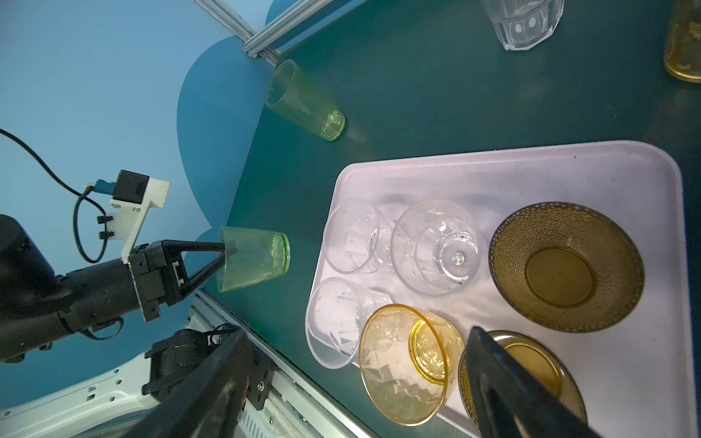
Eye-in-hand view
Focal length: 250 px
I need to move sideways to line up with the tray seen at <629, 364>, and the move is 21.6 cm to the right.
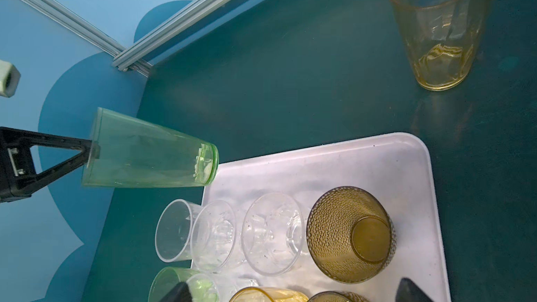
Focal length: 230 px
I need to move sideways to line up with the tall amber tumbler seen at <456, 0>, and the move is 13.3 cm to the right.
